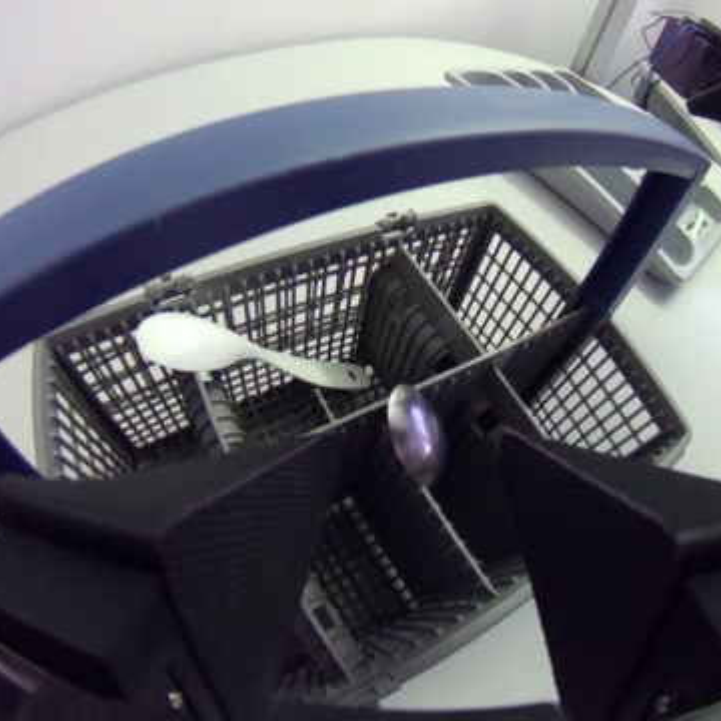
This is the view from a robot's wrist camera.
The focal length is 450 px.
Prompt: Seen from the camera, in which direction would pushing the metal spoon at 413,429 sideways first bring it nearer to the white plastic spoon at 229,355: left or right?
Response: left

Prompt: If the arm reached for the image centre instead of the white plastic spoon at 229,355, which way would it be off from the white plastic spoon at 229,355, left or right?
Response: right

